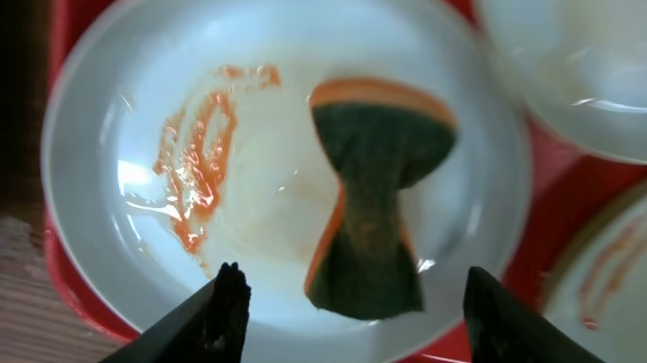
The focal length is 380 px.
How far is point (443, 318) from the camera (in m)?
0.18
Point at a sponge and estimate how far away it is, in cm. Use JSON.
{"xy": [384, 125], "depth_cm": 12.3}
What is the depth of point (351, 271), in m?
0.14
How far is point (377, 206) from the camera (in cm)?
13.3
